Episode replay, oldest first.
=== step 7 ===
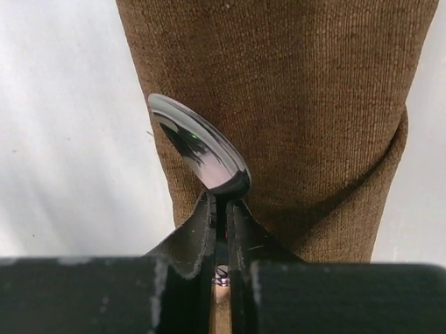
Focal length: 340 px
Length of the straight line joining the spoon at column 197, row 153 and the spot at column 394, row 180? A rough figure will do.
~8 centimeters
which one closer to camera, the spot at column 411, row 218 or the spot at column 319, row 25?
The spot at column 319, row 25
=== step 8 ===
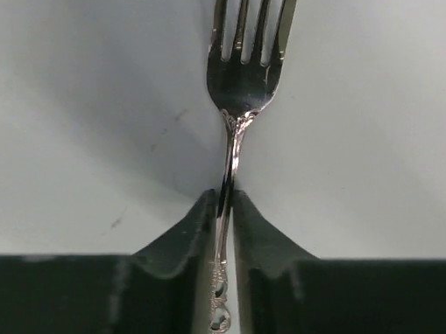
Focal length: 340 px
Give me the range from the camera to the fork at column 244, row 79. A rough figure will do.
~12 centimeters
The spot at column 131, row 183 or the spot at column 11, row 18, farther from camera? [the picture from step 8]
The spot at column 131, row 183
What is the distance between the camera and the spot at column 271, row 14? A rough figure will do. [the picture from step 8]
~11 centimeters
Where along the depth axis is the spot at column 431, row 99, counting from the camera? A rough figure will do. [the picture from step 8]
~12 centimeters
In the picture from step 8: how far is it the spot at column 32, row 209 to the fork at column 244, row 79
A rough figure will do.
~12 centimeters
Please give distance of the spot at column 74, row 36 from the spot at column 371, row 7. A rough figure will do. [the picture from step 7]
~11 centimeters
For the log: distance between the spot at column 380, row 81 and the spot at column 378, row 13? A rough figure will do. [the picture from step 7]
~2 centimeters
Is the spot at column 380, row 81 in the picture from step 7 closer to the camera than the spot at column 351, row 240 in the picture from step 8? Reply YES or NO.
YES
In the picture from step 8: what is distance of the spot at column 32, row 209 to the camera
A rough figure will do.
~16 centimeters
